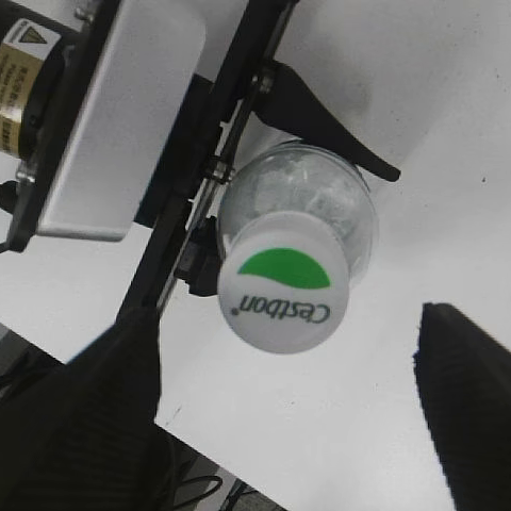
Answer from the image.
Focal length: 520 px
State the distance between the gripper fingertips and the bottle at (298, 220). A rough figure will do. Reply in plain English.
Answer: About 3 cm.
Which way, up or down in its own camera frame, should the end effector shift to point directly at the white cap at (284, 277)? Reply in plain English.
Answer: In the picture, up.
